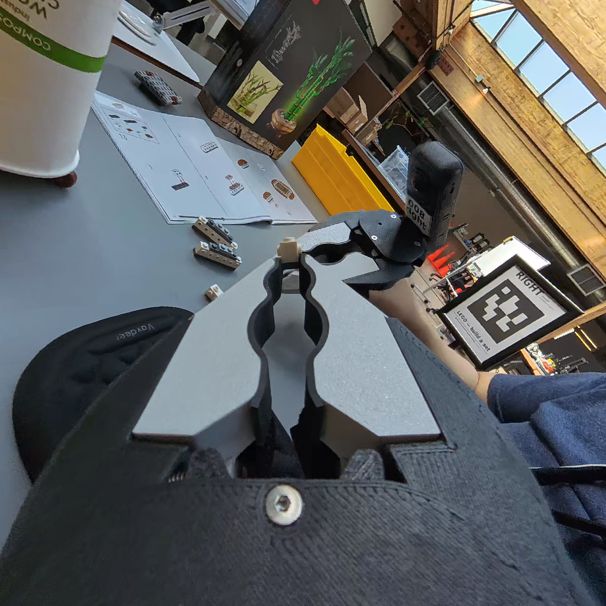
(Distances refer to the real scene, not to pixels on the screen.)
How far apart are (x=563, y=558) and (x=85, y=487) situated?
0.079 m

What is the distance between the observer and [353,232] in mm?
313

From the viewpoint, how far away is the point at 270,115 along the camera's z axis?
55.7cm

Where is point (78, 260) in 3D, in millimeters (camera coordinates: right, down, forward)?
(-147, -28, 197)

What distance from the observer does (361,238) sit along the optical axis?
12.23 inches

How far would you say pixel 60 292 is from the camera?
0.585ft

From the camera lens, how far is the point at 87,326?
166mm

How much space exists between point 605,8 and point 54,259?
5.281 meters

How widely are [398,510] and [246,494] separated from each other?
24mm

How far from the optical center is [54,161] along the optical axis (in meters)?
0.191

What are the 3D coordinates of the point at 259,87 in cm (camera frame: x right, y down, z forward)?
(-7.4, -36.1, 50.2)

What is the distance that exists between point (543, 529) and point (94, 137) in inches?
14.58

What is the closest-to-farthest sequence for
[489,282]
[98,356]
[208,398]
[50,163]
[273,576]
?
1. [273,576]
2. [208,398]
3. [98,356]
4. [50,163]
5. [489,282]

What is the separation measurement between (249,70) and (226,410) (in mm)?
564

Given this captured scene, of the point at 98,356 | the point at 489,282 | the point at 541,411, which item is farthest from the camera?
the point at 489,282

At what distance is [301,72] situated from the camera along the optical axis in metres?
0.513

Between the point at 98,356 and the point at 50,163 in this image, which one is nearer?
the point at 98,356

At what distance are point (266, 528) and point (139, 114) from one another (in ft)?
1.434

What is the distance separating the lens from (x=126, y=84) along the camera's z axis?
36.9 cm

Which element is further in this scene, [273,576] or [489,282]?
[489,282]

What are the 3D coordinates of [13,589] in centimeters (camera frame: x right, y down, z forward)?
(-4.2, 4.1, 4.6)

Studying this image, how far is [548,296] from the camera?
926 millimetres

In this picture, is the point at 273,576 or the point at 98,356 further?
the point at 98,356
